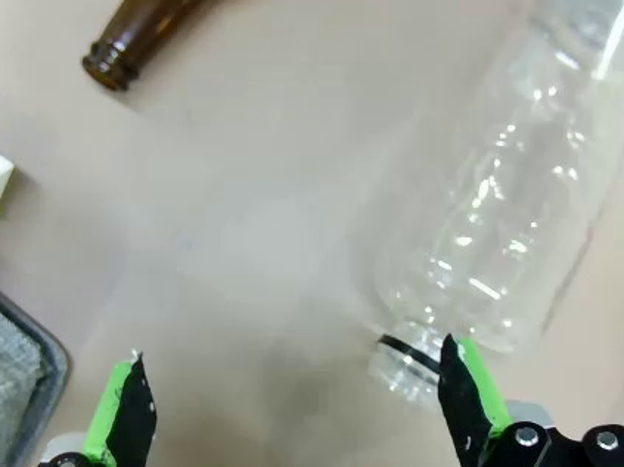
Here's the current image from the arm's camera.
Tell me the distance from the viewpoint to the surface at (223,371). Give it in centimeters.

24.4 cm or so.

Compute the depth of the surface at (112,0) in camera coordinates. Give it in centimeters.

About 25.2 cm from the camera.

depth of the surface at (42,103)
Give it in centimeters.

Roughly 24.0 cm from the viewpoint.

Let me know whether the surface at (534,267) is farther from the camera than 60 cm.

Nope.

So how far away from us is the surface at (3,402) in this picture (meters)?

Somewhere near 0.164 m.

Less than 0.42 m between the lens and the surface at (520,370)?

Yep.

